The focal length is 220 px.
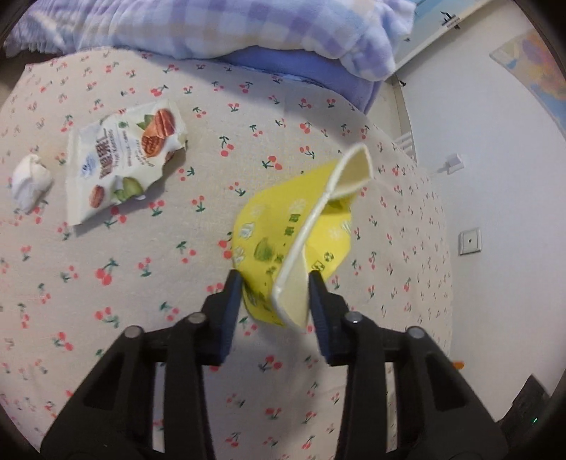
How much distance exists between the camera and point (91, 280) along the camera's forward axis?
0.321ft

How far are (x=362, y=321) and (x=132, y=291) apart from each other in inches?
5.04

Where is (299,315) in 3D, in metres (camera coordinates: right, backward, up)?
(0.012, -0.099, -0.045)

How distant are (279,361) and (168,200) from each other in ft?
0.459

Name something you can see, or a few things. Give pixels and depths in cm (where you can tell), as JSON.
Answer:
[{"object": "cherry-print bedsheet", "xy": [159, 283], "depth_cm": 11.9}, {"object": "torn snack wrapper", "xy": [120, 159], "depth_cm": 10.8}, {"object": "crumpled white tissue", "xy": [30, 180]}, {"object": "checked blanket", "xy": [219, 28]}, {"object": "flattened yellow paper cup", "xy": [293, 237], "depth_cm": 9.9}]

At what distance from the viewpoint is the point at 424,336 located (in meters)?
0.061

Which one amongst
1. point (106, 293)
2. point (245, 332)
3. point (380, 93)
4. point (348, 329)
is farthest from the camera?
point (380, 93)

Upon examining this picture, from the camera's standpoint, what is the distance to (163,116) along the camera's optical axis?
0.131 meters

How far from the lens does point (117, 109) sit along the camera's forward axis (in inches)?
5.12

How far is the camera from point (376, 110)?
1.134 m

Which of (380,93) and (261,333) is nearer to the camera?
(261,333)

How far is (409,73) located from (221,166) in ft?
7.130

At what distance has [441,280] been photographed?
0.927 ft

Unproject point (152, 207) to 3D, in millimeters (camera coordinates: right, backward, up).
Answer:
(-82, -129, 10)

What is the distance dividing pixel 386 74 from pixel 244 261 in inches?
8.26

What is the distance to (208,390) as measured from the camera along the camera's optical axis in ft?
0.359

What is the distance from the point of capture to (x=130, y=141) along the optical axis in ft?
0.375

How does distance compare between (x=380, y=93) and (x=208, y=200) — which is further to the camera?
(x=380, y=93)
